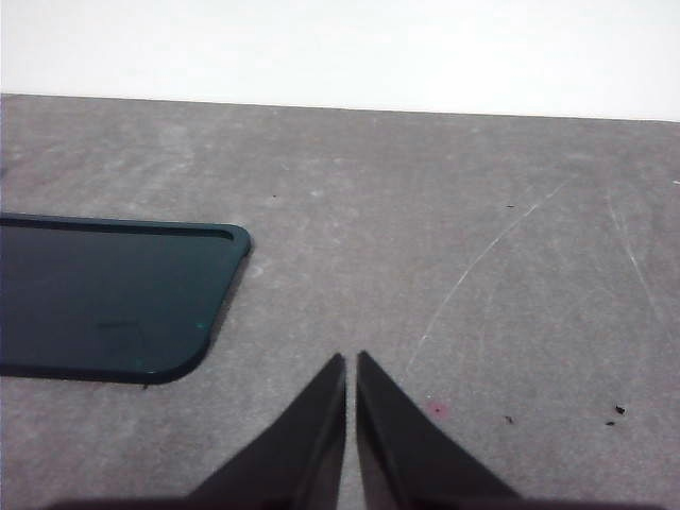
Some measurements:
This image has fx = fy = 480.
Nearer to camera: the point at (197, 139), or the point at (217, 64)? Answer: The point at (197, 139).
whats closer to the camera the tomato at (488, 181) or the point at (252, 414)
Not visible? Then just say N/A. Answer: N/A
distance from camera to the point at (30, 94) in centimetres? Answer: 69.3 centimetres.
Camera-to-dark tray at (101, 299) range in centimetres? Not visible? Then just say N/A. Answer: 31.8 centimetres.
